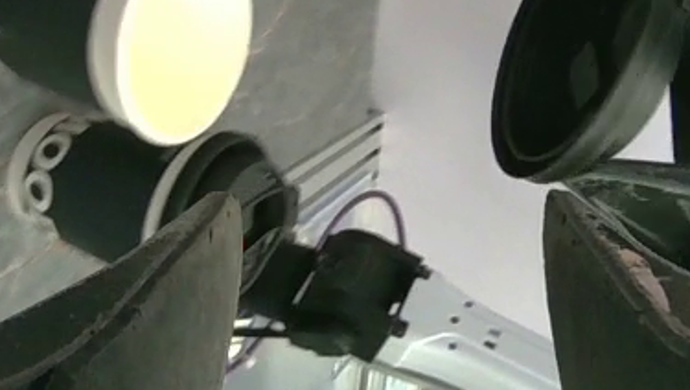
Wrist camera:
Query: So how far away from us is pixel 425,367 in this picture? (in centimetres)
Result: 56.7 cm
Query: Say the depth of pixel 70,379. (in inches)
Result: 3.0 in
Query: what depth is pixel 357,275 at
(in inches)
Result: 22.6 in
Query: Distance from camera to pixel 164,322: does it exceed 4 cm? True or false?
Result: true
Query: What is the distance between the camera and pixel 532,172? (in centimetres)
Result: 23.6 cm
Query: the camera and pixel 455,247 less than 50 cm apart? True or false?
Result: false
